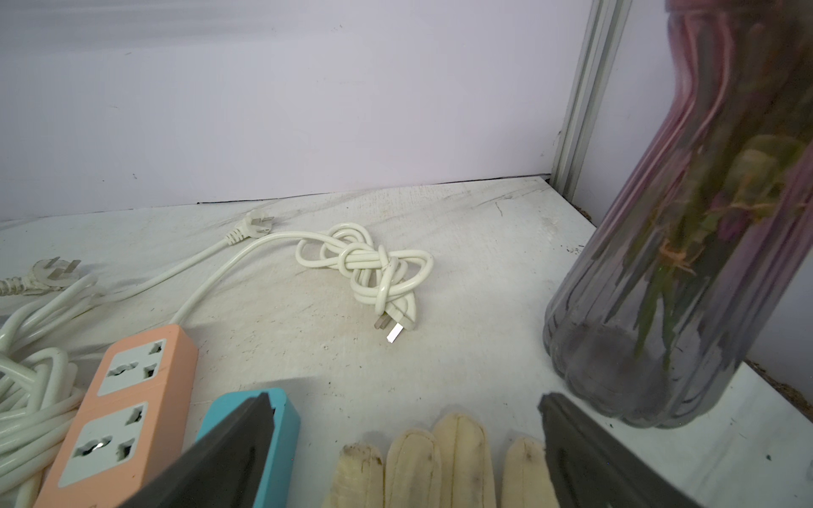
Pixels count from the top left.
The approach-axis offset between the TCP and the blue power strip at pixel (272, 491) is 0.017 metres.
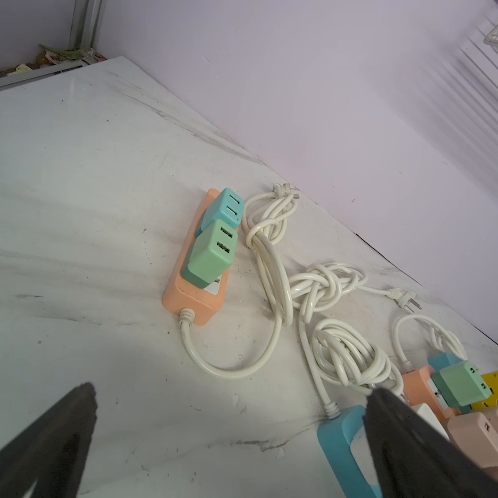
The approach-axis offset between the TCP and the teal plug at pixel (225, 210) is 0.184 metres.
